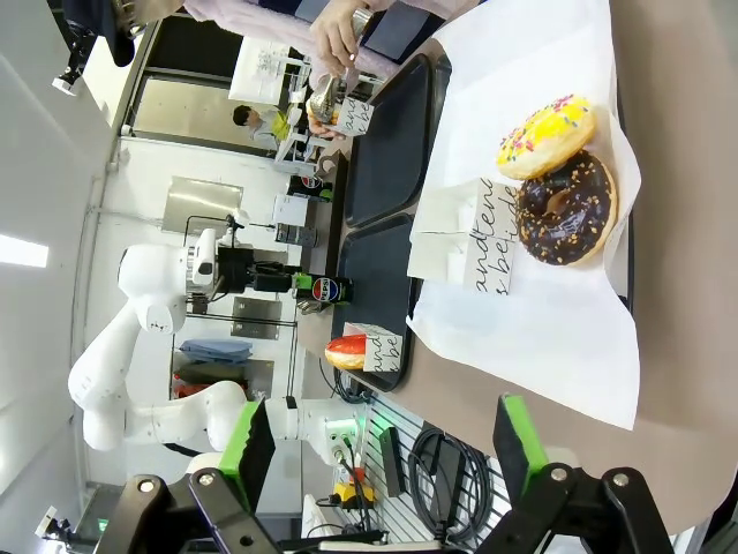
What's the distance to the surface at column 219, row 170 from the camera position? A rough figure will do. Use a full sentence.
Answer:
The distance from the camera to the surface at column 219, row 170 is 3.0m.
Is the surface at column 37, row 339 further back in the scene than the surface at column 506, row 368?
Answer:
Yes.
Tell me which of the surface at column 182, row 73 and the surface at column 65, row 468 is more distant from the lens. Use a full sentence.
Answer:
Depth comparison of the surface at column 182, row 73 and the surface at column 65, row 468: the farther is the surface at column 182, row 73.
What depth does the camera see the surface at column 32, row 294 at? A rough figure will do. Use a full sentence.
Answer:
The surface at column 32, row 294 sits 1.9m from the camera.
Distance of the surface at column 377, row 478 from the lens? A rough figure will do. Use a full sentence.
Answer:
The surface at column 377, row 478 has a depth from the camera of 0.9m.
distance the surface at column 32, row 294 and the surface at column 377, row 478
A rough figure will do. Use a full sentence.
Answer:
The real-world distance between the surface at column 32, row 294 and the surface at column 377, row 478 is approximately 2.3m.
